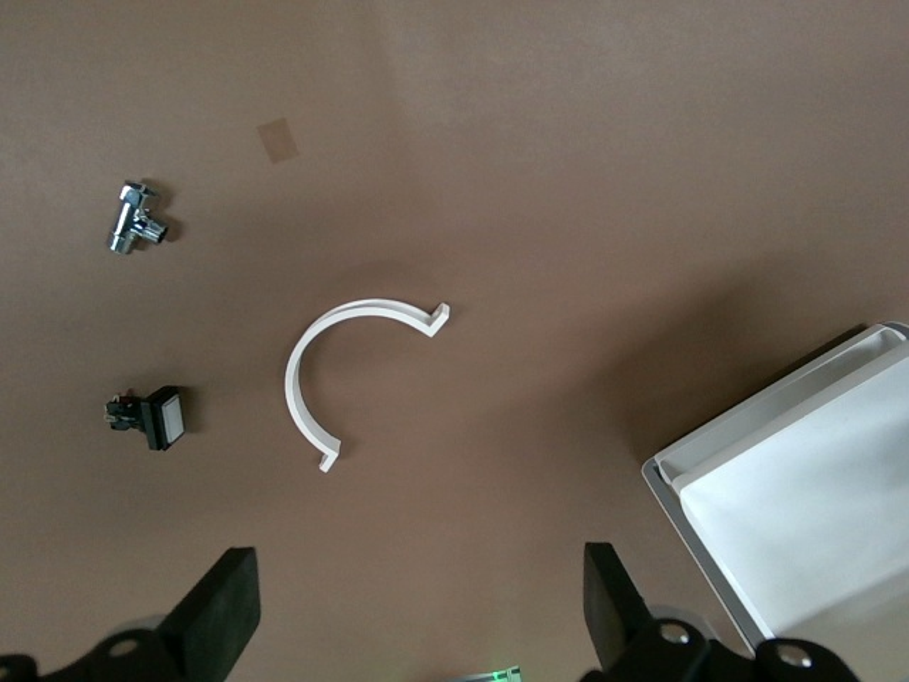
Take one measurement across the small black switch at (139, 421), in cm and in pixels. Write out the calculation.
Physical size ~ 6.5 cm
Edge pixels: (109, 425), (182, 416)
Apparent size = sqrt((182 - 109)**2 + (425 - 416)**2) = 74 px
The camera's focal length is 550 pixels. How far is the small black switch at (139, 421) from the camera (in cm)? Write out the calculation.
Distance = focal length * physical size / apparent size = 550 * 6.5 / 74 = 48.3 cm
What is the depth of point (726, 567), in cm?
43.3
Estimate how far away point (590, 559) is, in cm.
14.1
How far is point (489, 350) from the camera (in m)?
0.512
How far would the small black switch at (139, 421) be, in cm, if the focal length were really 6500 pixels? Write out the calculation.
Distance = focal length * physical size / apparent size = 6500 * 6.5 / 74 = 570.9 cm
